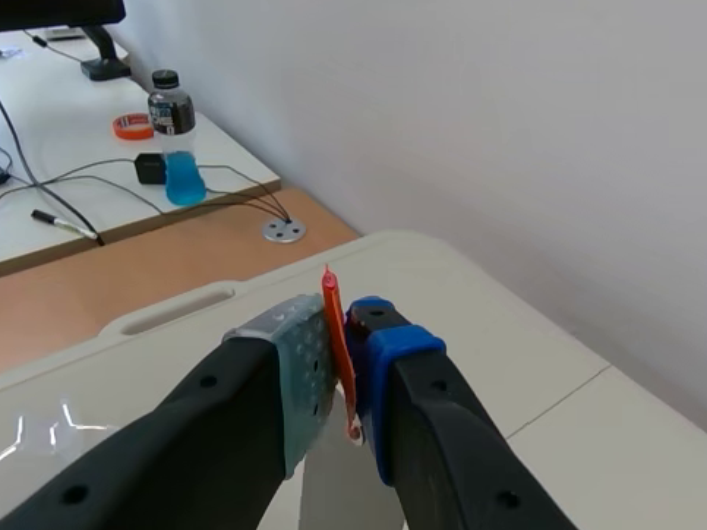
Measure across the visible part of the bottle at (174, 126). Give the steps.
True span ≈ 22.5 cm
Edges: (165, 71), (187, 204)
Span in pixels = √((187 − 165)² + (204 − 71)²) = 135 px
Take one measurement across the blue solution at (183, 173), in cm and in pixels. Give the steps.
True span ≈ 8.8 cm
Edges: (180, 153), (188, 203)
Span in pixels = √((188 − 180)² + (203 − 153)²) = 51 px
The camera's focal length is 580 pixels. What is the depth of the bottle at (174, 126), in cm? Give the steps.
Distance = focal length × true span ÷ span in pixels = 580 × 22.5 ÷ 135 = 96.7 cm
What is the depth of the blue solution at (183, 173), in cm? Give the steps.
Distance = focal length × true span ÷ span in pixels = 580 × 8.8 ÷ 51 = 100.1 cm
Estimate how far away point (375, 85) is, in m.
0.816
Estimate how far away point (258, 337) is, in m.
0.104
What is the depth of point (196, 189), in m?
1.021
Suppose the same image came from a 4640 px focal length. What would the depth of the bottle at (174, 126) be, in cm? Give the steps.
Distance = focal length × true span ÷ span in pixels = 4640 × 22.5 ÷ 135 = 773.3 cm
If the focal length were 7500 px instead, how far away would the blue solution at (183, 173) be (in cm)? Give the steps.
Distance = focal length × true span ÷ span in pixels = 7500 × 8.8 ÷ 51 = 1294.1 cm
